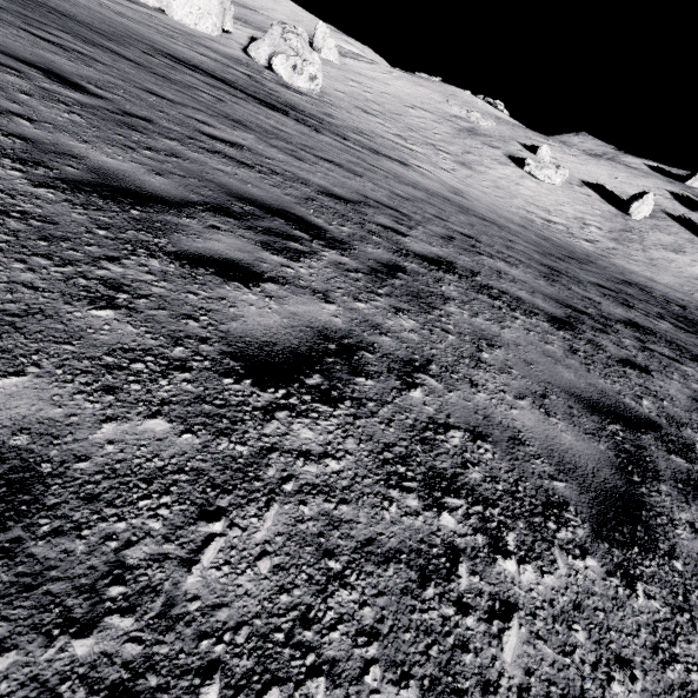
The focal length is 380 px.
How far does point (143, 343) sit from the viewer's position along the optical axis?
5.64 feet

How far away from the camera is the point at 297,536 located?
129 centimetres

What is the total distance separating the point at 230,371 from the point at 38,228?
1.43 metres

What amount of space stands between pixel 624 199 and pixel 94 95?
44524 mm

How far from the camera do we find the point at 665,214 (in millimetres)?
36580

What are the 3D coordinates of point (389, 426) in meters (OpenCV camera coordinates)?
(0.21, 0.41, 2.00)

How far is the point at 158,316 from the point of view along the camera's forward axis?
1.92 meters

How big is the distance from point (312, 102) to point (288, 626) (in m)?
25.8

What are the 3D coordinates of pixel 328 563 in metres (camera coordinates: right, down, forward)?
(-0.07, 0.73, 1.27)

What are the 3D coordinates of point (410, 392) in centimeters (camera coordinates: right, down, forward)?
(38, 27, 237)

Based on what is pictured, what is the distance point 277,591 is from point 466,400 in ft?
6.00

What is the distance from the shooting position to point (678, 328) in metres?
11.2

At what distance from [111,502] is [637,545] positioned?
2.59m

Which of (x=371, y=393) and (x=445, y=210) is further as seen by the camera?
(x=445, y=210)

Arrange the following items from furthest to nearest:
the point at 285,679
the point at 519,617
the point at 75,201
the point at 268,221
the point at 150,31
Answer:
the point at 150,31
the point at 268,221
the point at 75,201
the point at 519,617
the point at 285,679

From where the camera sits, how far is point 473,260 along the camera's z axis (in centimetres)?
696

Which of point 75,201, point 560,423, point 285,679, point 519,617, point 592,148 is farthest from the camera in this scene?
point 592,148

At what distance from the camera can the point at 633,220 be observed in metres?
33.0

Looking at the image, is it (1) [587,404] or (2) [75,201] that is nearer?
(2) [75,201]

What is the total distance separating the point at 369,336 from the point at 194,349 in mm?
1287

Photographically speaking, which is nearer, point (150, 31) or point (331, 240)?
point (331, 240)

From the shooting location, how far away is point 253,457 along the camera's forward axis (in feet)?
4.85

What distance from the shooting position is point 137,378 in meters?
1.54
